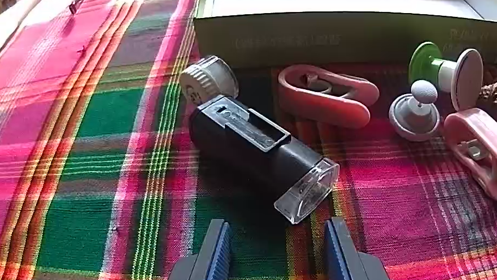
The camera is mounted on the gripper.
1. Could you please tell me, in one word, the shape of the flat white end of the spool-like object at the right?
Round
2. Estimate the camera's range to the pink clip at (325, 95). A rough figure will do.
Approximately 15 centimeters
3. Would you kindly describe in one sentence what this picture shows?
A gripper reaches over a colourful plaid cloth holding a black object with a clear plastic end, some pink clip-like items, a small grey knobbed piece and a green-and-white spool-like object, with a green box behind them.
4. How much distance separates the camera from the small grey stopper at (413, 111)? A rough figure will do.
Approximately 15 centimeters
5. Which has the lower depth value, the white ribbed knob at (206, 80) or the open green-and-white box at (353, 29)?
The white ribbed knob
